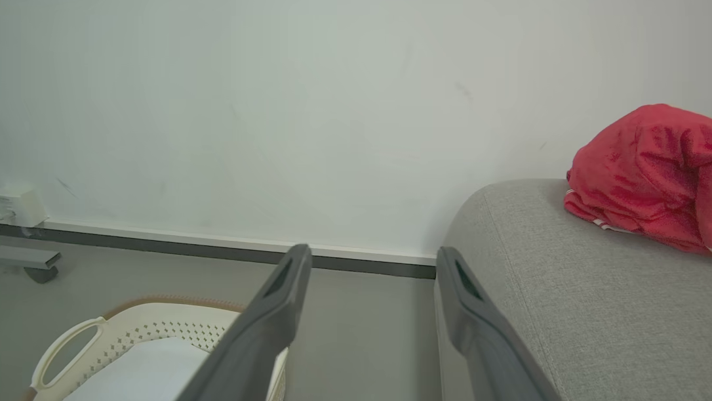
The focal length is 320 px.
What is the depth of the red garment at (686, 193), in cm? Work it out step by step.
Actual span ≈ 12.0 cm
Edge pixels: (672, 246), (708, 118)
Span in pixels = sqrt((708 - 672)^2 + (246 - 118)^2) = 133 px
Distance from the camera = focal length * actual span / span in pixels = 320 * 12.0 / 133 = 28.9 cm
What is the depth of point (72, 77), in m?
0.594
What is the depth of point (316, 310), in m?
0.694
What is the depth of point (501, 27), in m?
0.492
